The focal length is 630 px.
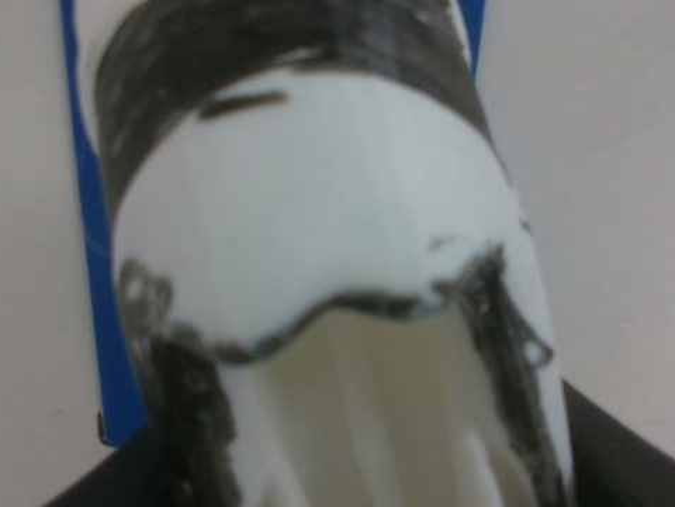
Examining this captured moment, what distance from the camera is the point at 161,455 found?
0.085 meters

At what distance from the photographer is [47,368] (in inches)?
7.30

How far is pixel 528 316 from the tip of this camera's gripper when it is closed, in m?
0.066

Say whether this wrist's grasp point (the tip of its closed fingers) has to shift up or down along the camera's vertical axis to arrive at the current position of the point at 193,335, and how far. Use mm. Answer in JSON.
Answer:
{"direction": "up", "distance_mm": 20}

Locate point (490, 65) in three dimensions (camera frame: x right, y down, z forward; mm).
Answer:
(37, -45, 153)

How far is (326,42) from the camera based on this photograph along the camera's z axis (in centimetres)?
8.3

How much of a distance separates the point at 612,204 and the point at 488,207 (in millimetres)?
38

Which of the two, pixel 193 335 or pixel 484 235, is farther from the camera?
pixel 484 235

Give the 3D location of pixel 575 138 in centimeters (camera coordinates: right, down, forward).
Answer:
(6.0, -2.9, 15.8)

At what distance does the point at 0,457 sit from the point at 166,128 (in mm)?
160

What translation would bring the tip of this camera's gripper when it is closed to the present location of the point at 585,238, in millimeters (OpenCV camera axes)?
(58, -33, 48)

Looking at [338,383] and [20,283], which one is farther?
[20,283]

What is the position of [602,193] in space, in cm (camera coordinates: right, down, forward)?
(6.8, -1.5, 16.2)

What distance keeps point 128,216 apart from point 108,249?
9.8cm

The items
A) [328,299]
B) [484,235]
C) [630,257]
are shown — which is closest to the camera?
[328,299]

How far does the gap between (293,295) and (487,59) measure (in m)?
0.104

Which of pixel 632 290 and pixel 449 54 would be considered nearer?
pixel 449 54

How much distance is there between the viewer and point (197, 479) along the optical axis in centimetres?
7.7

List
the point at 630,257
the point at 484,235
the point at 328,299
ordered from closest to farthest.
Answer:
the point at 328,299 → the point at 484,235 → the point at 630,257

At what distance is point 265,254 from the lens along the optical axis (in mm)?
72

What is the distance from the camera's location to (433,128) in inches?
5.36

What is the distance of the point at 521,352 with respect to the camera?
16.3 cm

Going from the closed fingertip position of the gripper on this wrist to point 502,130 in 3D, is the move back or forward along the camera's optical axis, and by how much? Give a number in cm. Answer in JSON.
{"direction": "forward", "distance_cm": 4.0}

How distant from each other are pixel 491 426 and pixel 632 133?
0.109m

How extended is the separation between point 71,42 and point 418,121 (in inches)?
4.33

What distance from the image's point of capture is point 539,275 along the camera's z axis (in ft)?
0.553

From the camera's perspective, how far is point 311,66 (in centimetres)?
7.9
